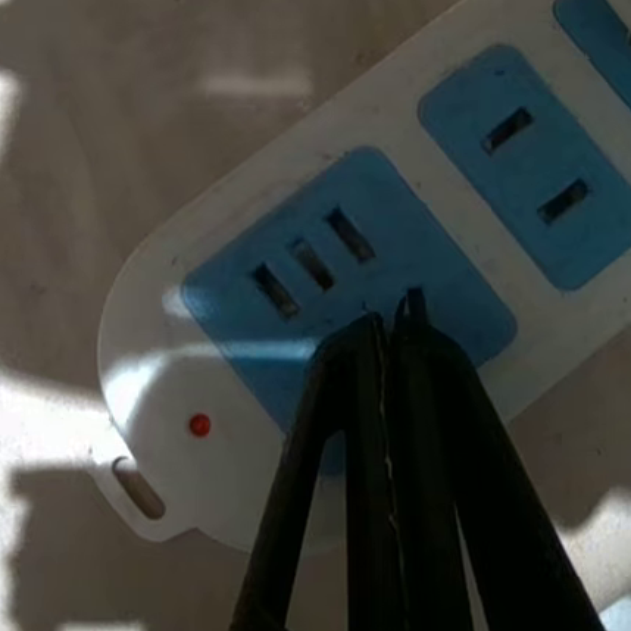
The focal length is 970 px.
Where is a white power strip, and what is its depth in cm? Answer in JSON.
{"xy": [202, 439], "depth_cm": 14.1}
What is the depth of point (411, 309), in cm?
13.5
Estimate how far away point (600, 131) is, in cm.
14.8
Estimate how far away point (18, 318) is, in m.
0.165
